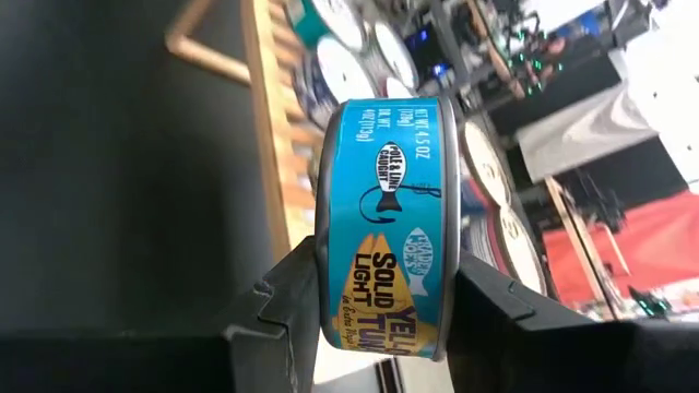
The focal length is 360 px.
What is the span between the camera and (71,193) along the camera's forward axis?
0.974 feet

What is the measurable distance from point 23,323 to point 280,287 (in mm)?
281

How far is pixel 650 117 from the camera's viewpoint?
3886 millimetres

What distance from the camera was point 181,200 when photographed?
0.370 meters

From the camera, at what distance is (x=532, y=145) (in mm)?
4672

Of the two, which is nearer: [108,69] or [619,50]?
[108,69]

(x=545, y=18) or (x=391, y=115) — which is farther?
(x=545, y=18)

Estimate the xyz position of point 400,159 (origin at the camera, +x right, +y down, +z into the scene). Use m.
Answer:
(0.013, -0.009, 0.088)

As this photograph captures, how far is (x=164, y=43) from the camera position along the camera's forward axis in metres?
0.430

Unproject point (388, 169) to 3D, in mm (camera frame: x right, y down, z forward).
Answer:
(10, -6, 87)

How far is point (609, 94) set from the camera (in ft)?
13.807

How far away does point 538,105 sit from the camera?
4699 mm

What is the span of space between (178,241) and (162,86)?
184 millimetres

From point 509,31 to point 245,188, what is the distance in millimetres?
4080

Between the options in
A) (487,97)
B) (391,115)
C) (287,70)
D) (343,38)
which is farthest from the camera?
(487,97)

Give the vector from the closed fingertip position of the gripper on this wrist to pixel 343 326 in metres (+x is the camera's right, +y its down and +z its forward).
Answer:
(-0.012, 0.016, -0.016)

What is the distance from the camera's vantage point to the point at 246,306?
66 millimetres

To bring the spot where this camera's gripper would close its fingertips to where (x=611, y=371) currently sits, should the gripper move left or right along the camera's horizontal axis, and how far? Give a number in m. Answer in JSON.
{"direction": "right", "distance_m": 0.019}

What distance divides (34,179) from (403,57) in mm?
390

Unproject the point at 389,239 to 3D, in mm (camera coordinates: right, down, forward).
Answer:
(10, 10, 84)

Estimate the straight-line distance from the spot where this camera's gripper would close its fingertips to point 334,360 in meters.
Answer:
0.139

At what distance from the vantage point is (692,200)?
3494 millimetres

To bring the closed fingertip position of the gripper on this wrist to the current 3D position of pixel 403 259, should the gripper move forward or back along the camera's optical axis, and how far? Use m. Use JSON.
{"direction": "back", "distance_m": 0.025}

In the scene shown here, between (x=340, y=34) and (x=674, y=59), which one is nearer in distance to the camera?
(x=340, y=34)

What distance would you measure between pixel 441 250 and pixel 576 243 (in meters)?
2.918

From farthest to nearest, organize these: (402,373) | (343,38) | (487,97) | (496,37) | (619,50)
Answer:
(619,50) → (487,97) → (496,37) → (402,373) → (343,38)

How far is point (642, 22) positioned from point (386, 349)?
5.463 meters
